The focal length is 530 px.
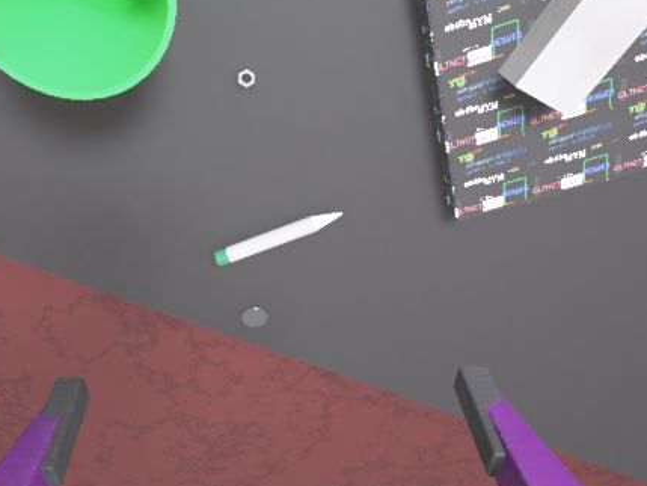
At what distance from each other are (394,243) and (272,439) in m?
1.590

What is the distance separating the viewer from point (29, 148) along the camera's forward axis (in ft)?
1.099

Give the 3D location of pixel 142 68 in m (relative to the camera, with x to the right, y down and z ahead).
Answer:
(-0.077, -0.075, 0.219)

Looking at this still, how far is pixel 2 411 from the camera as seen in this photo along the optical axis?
1.603 metres

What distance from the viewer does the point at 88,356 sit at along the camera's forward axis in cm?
150.9

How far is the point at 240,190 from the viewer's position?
37.5 cm

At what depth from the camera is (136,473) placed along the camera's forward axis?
6.137 feet

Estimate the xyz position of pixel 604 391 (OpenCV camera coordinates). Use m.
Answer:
(0.276, 0.147, 0.561)

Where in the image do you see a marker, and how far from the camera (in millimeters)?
(273, 239), 389 millimeters

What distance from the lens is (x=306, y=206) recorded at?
389 mm

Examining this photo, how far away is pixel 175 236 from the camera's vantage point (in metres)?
0.390

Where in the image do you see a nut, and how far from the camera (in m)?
[248, 82], 0.326 m

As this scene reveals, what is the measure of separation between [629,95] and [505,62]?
0.087 metres

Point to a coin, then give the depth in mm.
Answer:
(254, 316), 444 mm

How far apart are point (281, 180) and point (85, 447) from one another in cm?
175.0

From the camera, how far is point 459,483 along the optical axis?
212.6cm

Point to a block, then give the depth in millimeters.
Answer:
(581, 35), 296 millimeters
